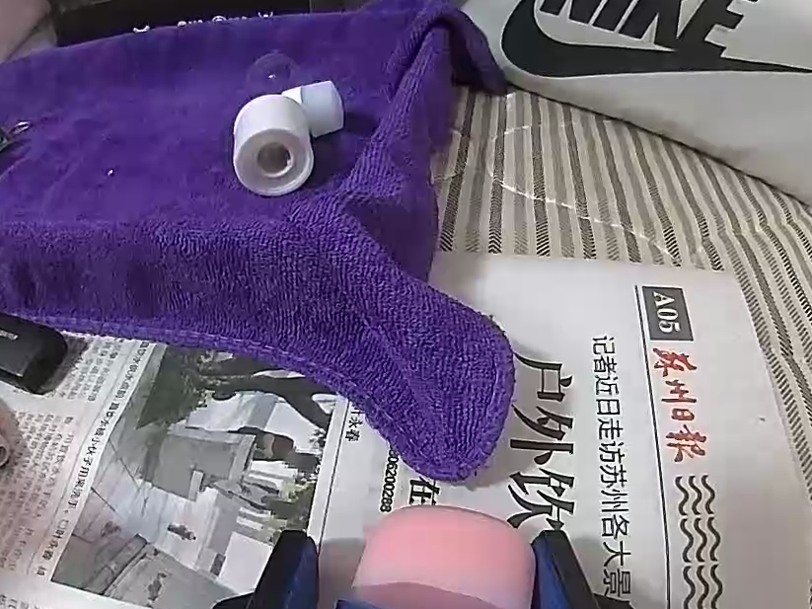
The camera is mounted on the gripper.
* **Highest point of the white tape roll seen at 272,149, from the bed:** 3.3 cm
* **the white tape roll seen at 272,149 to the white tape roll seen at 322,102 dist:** 4.1 cm
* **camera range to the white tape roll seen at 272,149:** 20.0 cm
